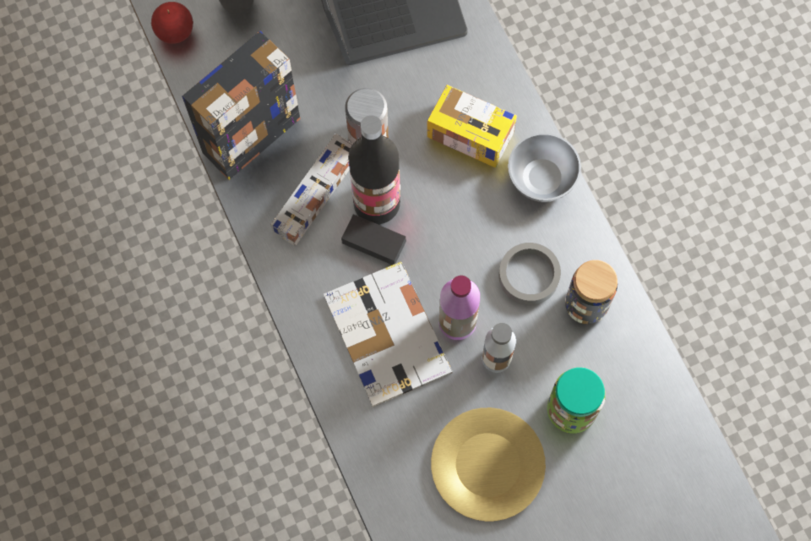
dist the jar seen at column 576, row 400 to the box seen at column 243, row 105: 2.2 ft
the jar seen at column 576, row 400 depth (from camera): 6.7 ft
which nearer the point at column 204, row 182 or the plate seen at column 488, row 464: the plate seen at column 488, row 464
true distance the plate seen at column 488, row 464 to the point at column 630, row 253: 3.7 ft
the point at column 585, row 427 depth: 6.9 ft
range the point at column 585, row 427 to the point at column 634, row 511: 0.5 ft
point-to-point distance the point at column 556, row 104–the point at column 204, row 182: 2.7 ft
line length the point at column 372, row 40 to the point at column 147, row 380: 3.5 ft
